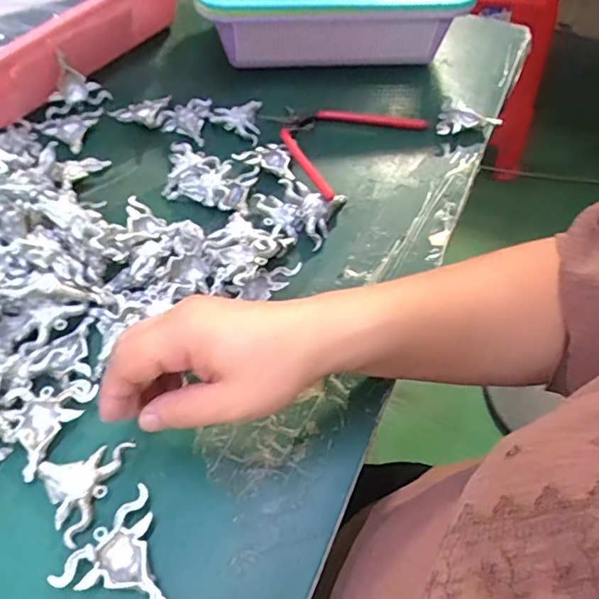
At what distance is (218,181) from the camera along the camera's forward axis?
1.452ft

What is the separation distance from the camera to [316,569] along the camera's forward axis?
295mm

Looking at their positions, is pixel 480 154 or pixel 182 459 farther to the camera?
pixel 480 154

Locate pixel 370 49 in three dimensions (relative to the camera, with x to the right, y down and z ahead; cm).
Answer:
(7.2, -25.4, 54.4)

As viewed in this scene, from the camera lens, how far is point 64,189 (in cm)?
42.9

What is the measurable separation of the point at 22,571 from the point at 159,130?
37.1 centimetres

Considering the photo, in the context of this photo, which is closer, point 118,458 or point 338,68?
point 118,458

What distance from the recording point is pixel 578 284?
11.86 inches

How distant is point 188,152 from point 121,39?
17.1cm

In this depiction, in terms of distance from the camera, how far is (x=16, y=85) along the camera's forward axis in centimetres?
47.8

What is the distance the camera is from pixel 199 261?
0.391 metres

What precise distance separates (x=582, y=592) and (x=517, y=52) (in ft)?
1.835

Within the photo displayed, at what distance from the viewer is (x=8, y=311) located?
37.4 centimetres

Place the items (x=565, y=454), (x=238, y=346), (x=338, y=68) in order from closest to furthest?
(x=565, y=454) → (x=238, y=346) → (x=338, y=68)

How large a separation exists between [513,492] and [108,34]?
0.535 meters

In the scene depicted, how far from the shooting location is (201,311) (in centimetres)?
26.4

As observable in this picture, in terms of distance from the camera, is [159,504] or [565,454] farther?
[159,504]

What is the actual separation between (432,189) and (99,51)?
349 millimetres

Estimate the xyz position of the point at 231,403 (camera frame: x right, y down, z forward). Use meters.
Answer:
(-0.034, 0.051, 0.266)

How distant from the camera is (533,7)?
1.170 metres

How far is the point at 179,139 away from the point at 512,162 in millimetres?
1344

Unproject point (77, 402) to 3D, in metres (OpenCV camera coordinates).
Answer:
(-0.138, 0.064, 0.334)

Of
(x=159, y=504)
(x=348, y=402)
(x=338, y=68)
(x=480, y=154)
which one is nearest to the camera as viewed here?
(x=159, y=504)
